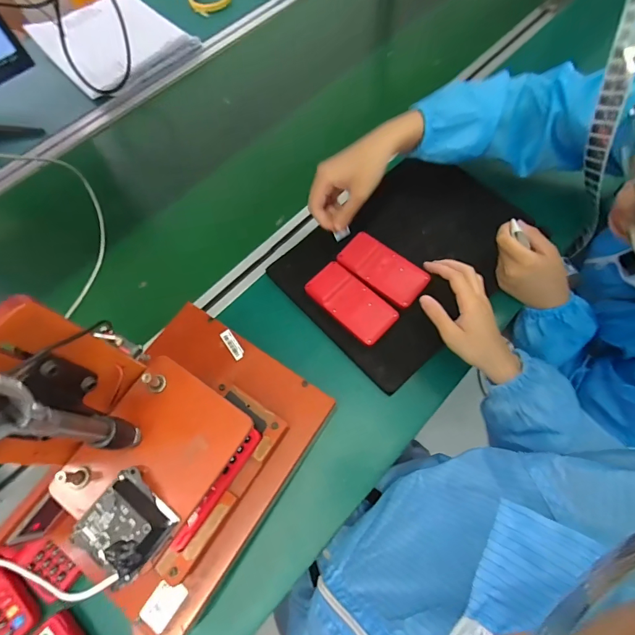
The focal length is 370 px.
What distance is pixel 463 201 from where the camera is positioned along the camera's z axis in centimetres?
56.9

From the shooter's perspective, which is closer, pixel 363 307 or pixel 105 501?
pixel 105 501

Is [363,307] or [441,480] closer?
[441,480]

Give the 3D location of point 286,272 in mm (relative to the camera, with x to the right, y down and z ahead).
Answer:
(-45, -65, 541)

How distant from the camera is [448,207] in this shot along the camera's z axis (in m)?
0.565

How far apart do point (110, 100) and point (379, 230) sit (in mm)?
585

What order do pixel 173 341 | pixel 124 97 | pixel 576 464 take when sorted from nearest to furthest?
pixel 576 464 < pixel 173 341 < pixel 124 97

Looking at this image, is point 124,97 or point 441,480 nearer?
point 441,480

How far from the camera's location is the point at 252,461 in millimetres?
367

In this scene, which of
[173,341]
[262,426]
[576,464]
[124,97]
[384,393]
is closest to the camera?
[576,464]

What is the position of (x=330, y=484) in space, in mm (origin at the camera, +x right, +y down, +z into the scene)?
(16, 206, 460)

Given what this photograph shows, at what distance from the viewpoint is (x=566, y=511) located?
9.49 inches

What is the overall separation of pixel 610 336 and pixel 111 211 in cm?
83.3

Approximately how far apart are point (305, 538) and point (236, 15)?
0.977m

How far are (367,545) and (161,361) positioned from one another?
0.247 meters

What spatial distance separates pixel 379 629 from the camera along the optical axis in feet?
0.838

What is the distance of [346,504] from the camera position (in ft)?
1.486

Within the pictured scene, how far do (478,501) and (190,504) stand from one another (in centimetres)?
22.3

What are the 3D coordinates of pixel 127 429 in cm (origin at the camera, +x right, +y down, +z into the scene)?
(-15.0, 8.9, 29.5)

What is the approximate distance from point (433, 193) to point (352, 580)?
50.2 cm

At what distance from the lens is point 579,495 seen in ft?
0.792

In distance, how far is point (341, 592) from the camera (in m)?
0.312

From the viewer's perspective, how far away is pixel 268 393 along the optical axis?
42.1 cm
